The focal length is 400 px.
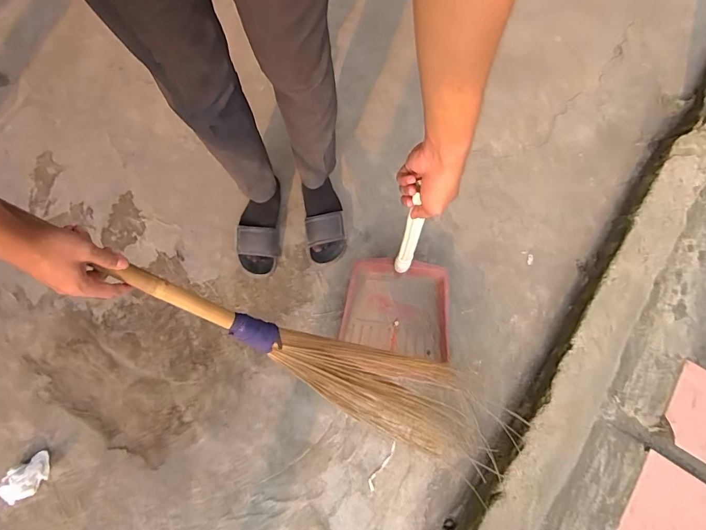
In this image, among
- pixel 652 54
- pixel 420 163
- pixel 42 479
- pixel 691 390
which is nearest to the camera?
pixel 420 163

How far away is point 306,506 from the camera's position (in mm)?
893

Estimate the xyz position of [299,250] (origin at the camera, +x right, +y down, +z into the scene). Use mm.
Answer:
(-143, -39, 1053)

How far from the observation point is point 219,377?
953 mm

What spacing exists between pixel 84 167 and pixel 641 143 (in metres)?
1.557

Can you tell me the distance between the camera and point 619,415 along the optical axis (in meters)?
0.953

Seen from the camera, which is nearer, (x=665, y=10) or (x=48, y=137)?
(x=48, y=137)

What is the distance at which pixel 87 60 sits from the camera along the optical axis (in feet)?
3.814

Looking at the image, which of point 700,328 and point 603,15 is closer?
point 700,328

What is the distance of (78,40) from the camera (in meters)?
1.174

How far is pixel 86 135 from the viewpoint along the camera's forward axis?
3.686 feet

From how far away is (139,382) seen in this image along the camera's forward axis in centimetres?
97.6

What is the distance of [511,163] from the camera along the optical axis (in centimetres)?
113.7

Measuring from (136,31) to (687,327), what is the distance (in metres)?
1.289

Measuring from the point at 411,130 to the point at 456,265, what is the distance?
16.52 inches

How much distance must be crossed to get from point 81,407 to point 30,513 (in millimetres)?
242

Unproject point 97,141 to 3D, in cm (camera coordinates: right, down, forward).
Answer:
(-74.1, -35.6, 111.9)

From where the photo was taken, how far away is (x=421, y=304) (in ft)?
3.283

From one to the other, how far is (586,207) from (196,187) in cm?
105.2

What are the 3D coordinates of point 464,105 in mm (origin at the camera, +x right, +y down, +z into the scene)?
(112, -162, 414)

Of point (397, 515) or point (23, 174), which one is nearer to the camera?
point (397, 515)

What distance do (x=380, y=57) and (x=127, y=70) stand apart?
0.981m

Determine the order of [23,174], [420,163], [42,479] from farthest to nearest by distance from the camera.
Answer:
[23,174] → [42,479] → [420,163]
